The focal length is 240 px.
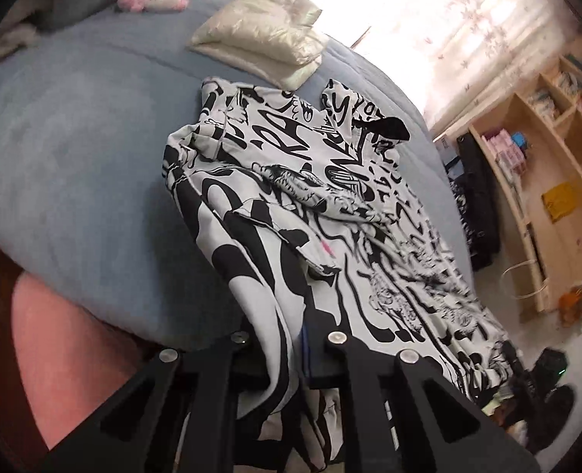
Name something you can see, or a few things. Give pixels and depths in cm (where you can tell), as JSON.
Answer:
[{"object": "cream cushion", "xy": [257, 42], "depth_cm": 39.9}, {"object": "blue-grey bed", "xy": [85, 146]}]

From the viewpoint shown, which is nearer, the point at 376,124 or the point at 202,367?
the point at 202,367

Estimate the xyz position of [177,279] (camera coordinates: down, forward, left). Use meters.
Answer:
(0.047, 0.235, 0.123)

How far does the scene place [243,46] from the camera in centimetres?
40.9

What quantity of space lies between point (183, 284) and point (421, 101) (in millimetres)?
1923

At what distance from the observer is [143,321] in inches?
7.80

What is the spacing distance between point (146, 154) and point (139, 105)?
0.114m

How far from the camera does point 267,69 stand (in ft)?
1.504

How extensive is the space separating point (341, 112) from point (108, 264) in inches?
23.97

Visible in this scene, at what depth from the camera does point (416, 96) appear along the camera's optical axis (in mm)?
1381

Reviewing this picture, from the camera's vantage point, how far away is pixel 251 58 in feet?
1.433

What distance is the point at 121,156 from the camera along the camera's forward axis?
0.241 m

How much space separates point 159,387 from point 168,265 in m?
0.206

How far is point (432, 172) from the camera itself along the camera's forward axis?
894mm

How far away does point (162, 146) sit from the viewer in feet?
0.924

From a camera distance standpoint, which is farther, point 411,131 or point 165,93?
point 411,131

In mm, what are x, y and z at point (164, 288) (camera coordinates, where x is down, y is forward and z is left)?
(56, 223, 135)

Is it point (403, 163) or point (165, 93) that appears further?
point (403, 163)
